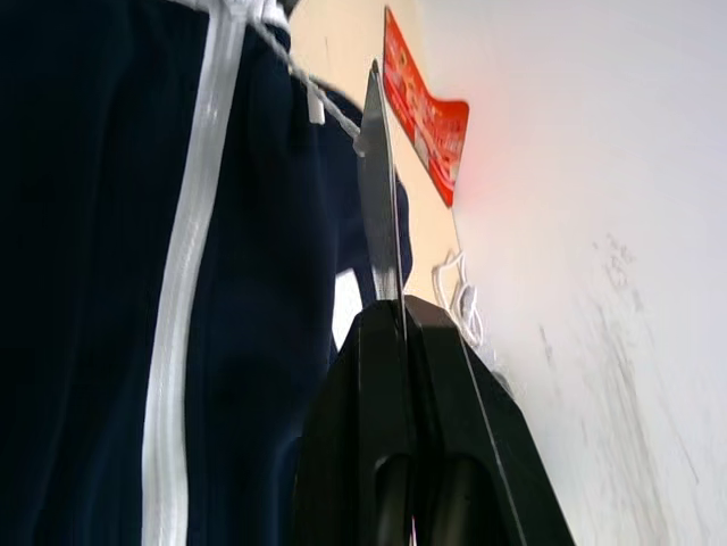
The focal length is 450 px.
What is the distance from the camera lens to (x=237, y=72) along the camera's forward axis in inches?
6.82

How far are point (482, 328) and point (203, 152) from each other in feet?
1.975

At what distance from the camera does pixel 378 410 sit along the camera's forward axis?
0.203 feet

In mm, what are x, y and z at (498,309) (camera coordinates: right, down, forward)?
(214, 58, 694)

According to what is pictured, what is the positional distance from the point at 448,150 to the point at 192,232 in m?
0.666

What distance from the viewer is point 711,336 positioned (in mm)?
573

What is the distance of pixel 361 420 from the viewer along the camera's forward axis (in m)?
0.061

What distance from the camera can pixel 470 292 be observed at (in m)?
0.670

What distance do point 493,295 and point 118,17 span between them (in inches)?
25.25

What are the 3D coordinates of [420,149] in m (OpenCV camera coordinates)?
(0.086, -0.174, 0.633)

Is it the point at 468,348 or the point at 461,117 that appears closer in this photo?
the point at 468,348

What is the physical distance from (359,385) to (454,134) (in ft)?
2.472

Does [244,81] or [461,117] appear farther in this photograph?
[461,117]

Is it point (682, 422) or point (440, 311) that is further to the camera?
point (682, 422)

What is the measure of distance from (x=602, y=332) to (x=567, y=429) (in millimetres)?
146

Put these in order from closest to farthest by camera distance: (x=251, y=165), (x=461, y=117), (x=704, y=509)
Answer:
(x=251, y=165) → (x=704, y=509) → (x=461, y=117)

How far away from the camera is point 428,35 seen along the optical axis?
0.805 metres

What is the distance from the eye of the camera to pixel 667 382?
23.18 inches

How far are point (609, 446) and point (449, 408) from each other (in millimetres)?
670

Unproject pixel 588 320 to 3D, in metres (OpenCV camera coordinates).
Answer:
(0.330, 0.068, 0.641)

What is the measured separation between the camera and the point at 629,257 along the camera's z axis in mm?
628

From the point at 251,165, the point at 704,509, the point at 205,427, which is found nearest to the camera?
the point at 205,427

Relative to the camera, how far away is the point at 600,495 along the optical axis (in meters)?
0.599
